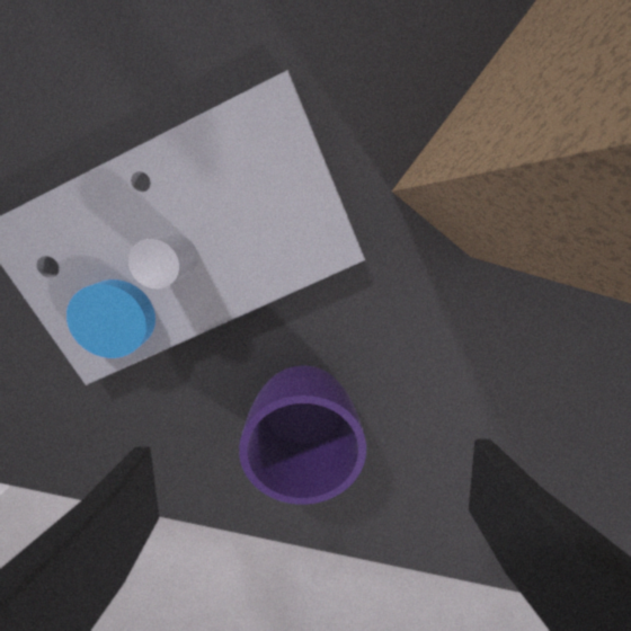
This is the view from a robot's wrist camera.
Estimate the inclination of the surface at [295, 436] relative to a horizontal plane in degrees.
2°
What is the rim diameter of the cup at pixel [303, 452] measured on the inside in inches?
2 in
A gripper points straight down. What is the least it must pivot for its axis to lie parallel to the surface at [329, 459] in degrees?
5°
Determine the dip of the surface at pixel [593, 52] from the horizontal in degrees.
90°
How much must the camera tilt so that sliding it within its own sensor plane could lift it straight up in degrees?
74°
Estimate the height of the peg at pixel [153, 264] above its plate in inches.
1 in
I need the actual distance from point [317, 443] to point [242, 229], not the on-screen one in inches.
4 in
